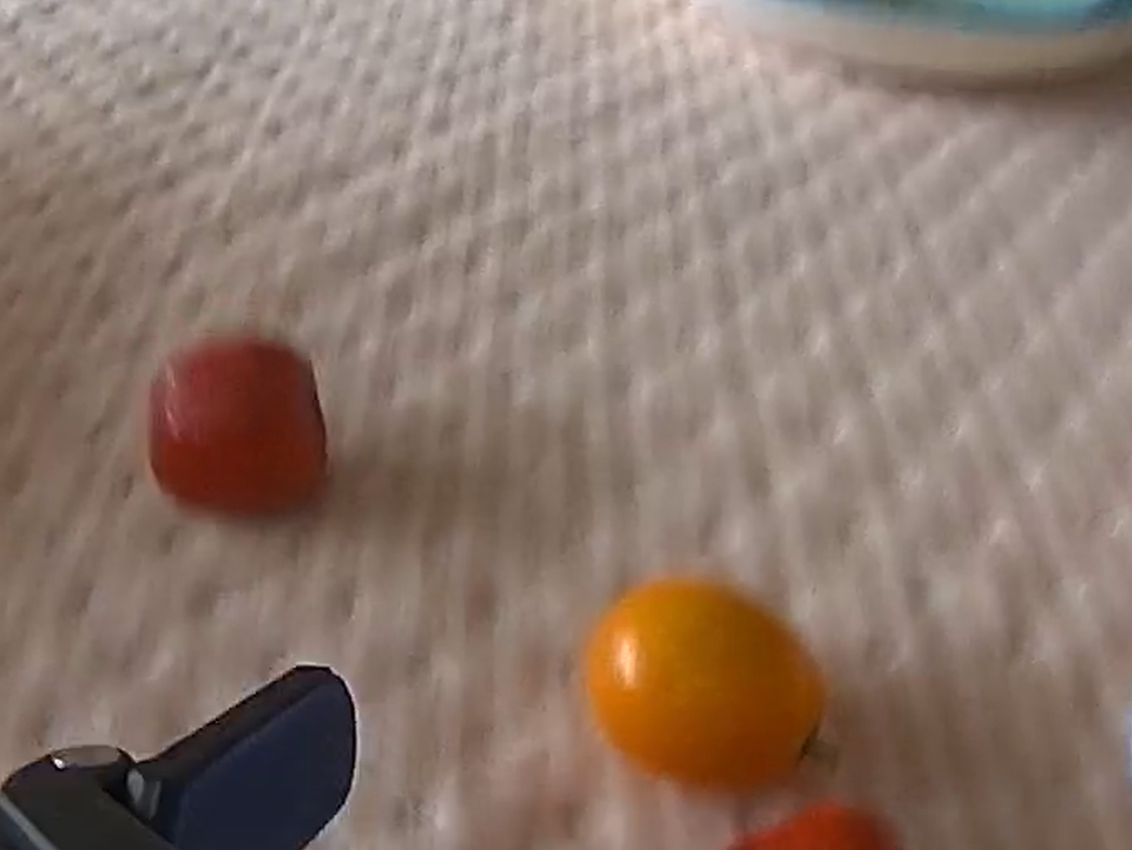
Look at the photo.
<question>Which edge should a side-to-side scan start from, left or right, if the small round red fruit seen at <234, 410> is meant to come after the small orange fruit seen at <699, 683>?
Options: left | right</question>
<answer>right</answer>
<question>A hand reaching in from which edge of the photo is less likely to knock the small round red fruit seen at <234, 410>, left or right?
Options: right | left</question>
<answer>right</answer>
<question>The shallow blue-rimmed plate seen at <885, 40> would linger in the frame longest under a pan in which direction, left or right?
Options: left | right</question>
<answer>right</answer>
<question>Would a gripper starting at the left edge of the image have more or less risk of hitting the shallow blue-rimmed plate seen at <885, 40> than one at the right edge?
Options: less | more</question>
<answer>less</answer>
